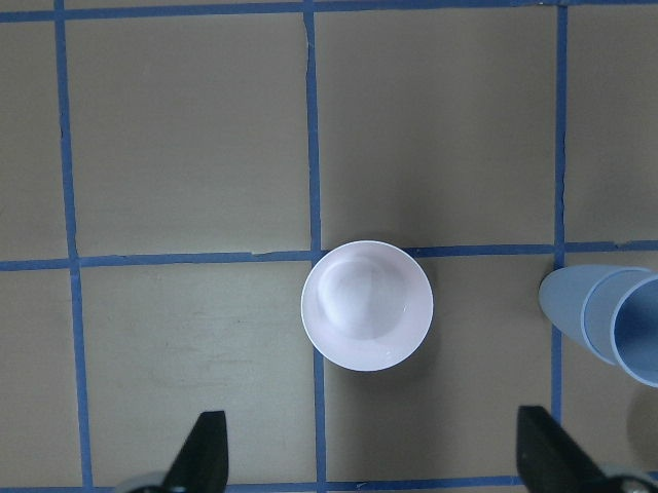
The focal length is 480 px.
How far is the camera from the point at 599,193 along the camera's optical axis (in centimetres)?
46.8

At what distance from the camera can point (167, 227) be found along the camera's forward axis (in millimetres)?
472

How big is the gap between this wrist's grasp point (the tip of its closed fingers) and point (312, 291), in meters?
0.296

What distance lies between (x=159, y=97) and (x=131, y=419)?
1.066 ft

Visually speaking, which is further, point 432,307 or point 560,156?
point 560,156

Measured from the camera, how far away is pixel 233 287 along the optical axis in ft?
1.562

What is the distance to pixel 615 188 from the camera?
0.468 metres

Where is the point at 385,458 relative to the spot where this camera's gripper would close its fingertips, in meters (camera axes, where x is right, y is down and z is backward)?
(0.042, 0.158, -0.327)

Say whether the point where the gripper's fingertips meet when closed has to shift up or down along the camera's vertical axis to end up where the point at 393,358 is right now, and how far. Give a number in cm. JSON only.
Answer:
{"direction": "down", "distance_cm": 4.5}

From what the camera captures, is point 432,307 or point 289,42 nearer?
point 432,307

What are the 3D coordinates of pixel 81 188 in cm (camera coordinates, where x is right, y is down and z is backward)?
(-24.6, -5.9, -46.9)

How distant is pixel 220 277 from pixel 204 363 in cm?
8.9

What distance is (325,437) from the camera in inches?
19.15

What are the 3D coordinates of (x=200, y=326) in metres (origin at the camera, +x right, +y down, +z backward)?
(-0.131, 0.078, -0.479)

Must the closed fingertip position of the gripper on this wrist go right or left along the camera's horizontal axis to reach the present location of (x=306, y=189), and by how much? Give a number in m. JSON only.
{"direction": "left", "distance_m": 0.037}

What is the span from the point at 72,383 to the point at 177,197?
0.218 metres

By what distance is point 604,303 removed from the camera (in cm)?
35.0

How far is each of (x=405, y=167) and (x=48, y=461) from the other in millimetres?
471

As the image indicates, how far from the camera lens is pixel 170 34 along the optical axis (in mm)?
459

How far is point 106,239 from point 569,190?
459 mm

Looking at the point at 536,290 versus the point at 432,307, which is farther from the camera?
the point at 536,290

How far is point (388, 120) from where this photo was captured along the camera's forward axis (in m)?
0.464

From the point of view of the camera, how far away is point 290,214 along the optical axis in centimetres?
47.1

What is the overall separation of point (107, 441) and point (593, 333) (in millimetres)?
465

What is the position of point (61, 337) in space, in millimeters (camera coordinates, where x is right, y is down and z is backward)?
(-273, 90, -480)
